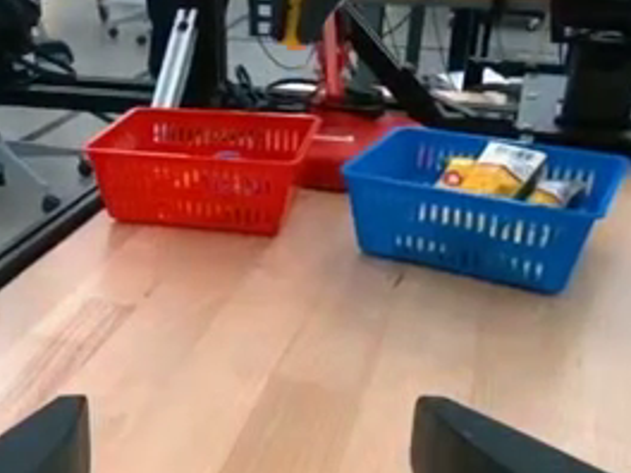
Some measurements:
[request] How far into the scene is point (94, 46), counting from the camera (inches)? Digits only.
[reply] 190.4
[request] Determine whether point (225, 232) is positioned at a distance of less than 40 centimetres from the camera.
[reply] no
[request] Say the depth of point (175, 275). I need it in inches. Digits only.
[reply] 18.9
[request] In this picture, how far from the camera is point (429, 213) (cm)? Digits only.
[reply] 48.8
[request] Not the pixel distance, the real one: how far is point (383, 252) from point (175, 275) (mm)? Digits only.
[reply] 134
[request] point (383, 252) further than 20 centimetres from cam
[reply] yes
